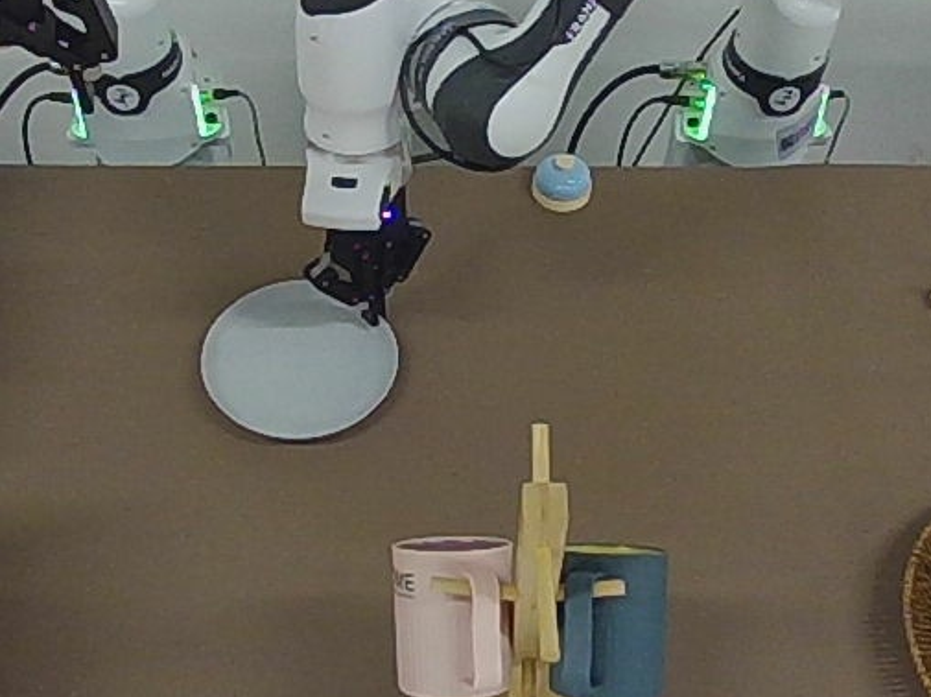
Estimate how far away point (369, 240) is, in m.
0.994
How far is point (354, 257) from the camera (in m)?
1.029
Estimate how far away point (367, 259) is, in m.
1.031
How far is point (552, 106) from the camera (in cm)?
85.9
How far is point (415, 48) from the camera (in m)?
0.890
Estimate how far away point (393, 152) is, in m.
0.932
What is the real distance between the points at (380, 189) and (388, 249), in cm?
12.3
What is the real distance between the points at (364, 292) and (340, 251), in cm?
6.5
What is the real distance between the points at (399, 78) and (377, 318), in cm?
28.2
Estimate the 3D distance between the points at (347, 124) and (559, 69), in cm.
17.6
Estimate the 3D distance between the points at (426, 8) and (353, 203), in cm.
16.3
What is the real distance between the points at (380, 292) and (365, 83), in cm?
25.7
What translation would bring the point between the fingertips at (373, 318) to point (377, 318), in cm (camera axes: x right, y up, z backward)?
0.5, -0.1, 1.3
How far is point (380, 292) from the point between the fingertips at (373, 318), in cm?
4.4
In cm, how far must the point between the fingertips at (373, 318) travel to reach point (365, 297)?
4.8
